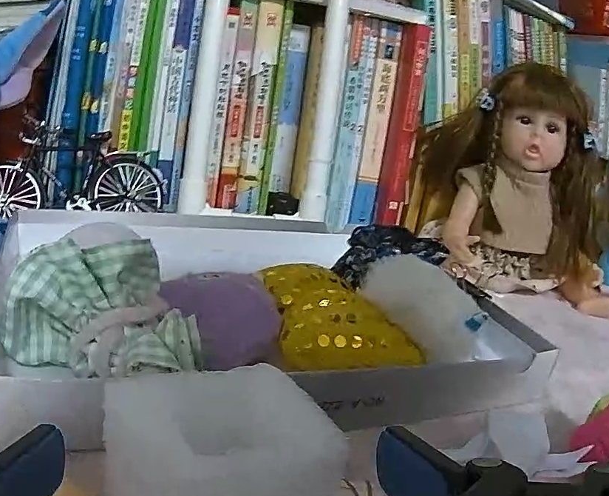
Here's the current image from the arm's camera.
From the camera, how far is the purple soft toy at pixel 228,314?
0.265 m.
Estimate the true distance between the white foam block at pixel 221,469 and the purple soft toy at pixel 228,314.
0.136 m.
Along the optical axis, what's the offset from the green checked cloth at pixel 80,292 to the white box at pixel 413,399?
0.037 m.
